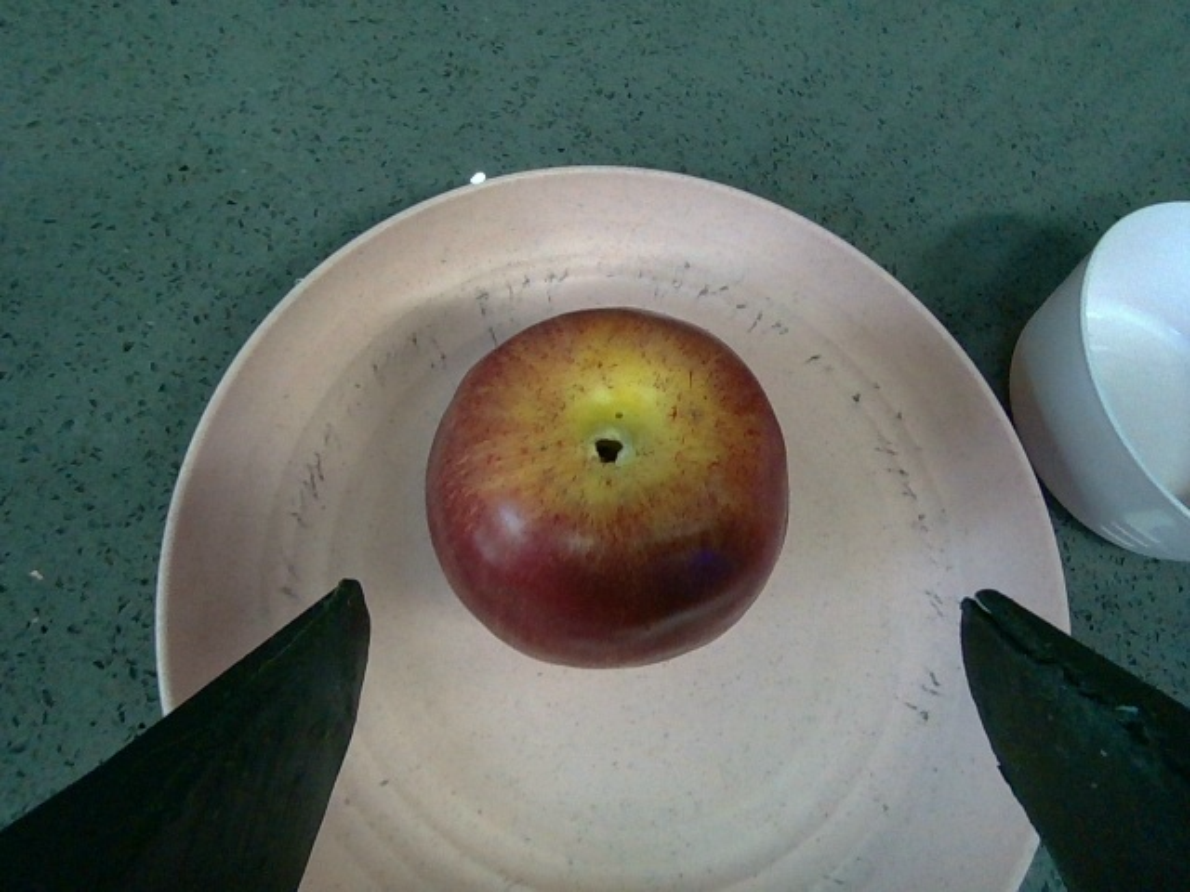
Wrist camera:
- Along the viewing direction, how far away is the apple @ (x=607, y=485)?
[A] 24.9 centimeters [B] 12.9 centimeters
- [B] 12.9 centimeters
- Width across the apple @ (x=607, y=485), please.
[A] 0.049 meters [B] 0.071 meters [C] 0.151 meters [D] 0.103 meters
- [B] 0.071 meters
